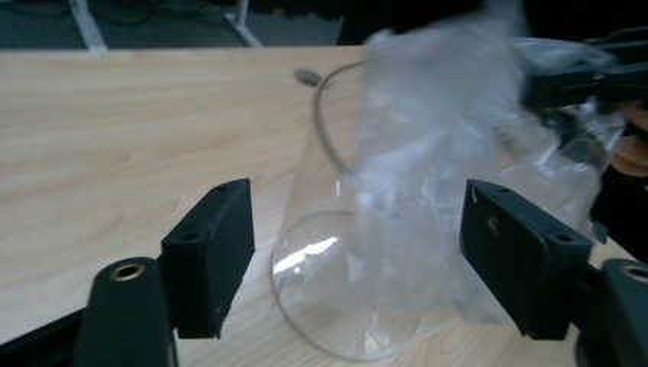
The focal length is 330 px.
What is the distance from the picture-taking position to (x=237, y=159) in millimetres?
341

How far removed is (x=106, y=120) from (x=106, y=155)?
0.159 feet

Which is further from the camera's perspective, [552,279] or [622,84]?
[622,84]

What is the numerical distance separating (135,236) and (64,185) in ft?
0.237

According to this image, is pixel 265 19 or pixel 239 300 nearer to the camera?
pixel 239 300

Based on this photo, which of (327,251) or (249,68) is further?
(249,68)

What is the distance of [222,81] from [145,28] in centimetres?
153.5

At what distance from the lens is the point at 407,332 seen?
10.86 inches

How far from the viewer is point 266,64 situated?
1.599ft

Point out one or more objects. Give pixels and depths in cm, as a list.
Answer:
- container [314, 259]: 29.3 cm

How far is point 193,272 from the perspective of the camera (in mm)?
66

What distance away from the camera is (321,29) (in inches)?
93.66

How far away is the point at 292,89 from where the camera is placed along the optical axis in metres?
0.467

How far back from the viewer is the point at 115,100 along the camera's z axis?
339mm

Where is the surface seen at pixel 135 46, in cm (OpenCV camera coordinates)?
(-85.6, -62.2, 149.1)

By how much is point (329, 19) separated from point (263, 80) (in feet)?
7.960

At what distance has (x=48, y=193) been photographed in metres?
0.252

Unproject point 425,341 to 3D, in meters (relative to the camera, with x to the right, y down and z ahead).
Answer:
(0.085, 0.132, 0.276)
